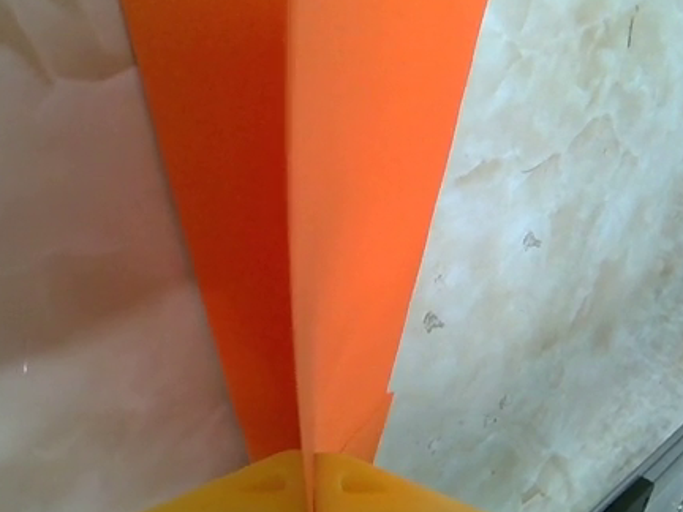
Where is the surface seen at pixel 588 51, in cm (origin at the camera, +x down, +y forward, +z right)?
(-6.5, 20.0, 7.8)

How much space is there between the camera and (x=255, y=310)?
0.429 feet

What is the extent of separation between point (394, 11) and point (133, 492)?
0.116 meters

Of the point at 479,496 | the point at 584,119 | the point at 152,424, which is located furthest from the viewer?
the point at 479,496

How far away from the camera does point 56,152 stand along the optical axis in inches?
3.69

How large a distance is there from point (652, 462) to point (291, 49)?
1.641ft

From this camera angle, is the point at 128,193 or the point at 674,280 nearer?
the point at 128,193

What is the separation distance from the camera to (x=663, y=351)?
40.0cm

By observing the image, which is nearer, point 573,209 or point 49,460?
point 49,460

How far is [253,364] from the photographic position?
13.7 cm

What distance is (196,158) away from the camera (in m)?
0.109

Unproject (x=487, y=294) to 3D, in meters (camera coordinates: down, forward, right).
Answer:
(0.013, 0.209, 0.048)

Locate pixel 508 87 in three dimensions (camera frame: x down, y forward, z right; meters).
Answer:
(-0.047, 0.175, 0.046)

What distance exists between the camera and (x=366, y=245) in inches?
5.97

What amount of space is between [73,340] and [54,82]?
44mm

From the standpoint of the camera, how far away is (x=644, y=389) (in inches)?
15.76

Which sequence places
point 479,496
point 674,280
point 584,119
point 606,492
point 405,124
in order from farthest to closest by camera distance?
point 606,492, point 674,280, point 479,496, point 584,119, point 405,124

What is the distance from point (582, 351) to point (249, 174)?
0.228 m

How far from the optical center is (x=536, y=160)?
0.659 ft

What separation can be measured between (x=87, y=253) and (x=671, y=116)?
9.99 inches

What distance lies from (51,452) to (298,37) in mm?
90

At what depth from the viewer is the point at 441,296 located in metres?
0.189
